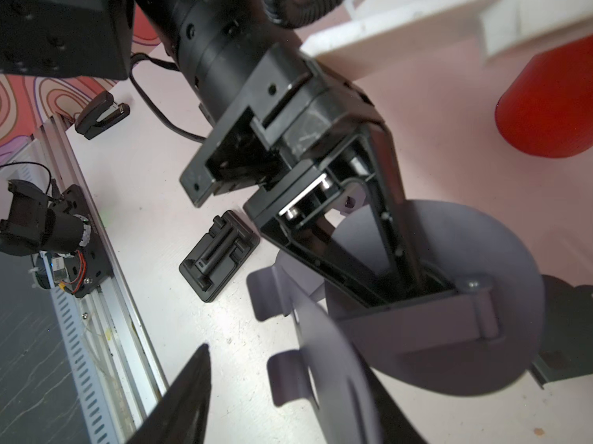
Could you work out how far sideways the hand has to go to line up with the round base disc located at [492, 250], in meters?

It comes to 0.082m to the right.

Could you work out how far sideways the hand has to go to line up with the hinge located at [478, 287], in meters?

It comes to 0.071m to the right.

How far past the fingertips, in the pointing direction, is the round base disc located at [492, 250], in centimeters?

Around 2.2cm to go.

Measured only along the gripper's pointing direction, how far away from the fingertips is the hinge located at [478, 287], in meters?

Roughly 0.010m.

